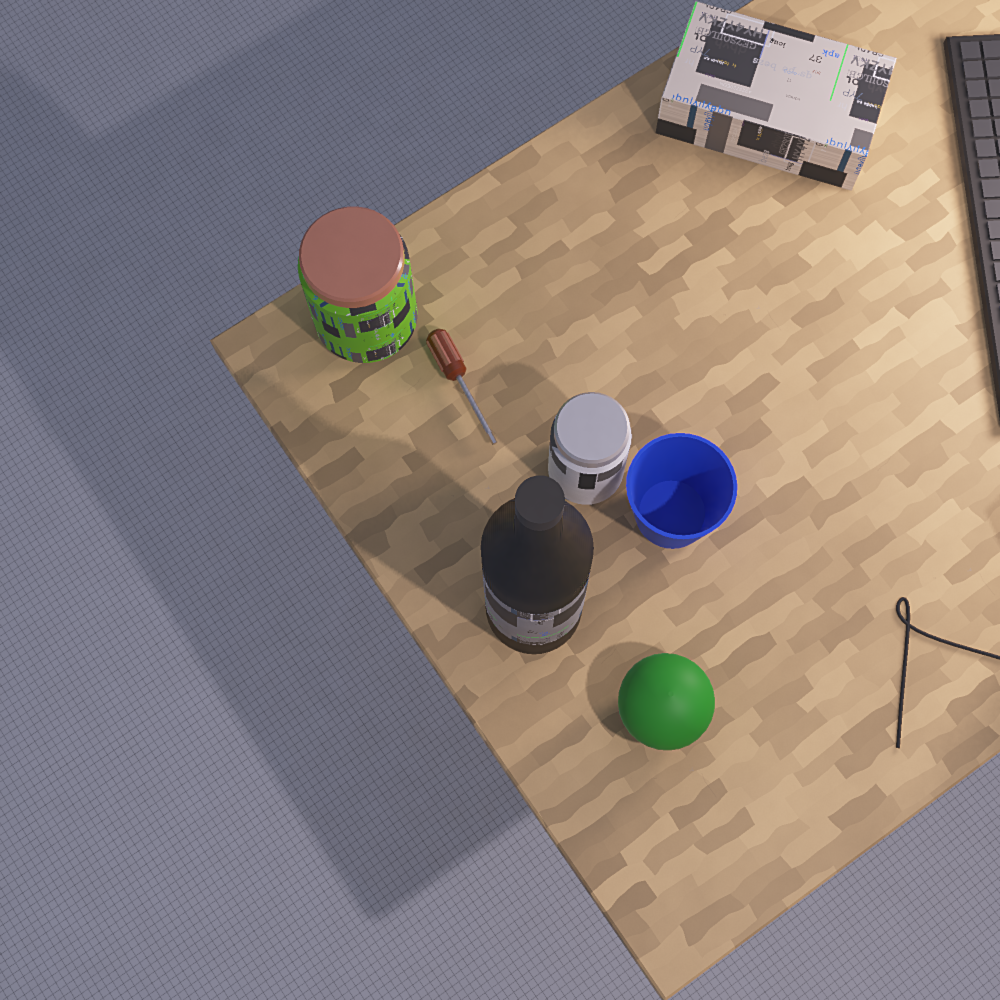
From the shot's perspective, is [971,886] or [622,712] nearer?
[622,712]

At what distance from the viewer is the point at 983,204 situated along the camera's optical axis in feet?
4.185

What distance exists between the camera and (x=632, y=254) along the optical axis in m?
1.281

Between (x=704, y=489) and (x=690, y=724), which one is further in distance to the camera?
(x=704, y=489)

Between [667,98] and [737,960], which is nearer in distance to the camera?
[667,98]

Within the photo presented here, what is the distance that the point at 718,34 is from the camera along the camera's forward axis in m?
1.271

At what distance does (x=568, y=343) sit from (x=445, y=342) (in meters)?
0.103

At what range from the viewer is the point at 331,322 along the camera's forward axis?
1178 mm

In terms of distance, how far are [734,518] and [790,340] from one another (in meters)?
0.162

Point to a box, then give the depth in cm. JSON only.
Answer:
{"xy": [774, 95], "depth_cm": 125.4}

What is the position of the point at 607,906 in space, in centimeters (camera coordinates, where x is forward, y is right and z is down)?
(113.2, 8.0, 30.3)

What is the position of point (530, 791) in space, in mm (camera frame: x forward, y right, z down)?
(1156, 23, 222)

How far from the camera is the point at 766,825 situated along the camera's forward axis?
3.764ft

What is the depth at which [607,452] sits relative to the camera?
111.8 cm

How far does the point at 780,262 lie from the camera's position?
1278mm

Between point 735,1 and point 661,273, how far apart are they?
3.214 ft

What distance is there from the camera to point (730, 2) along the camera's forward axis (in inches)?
82.57

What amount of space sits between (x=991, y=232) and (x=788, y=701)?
1.418 feet
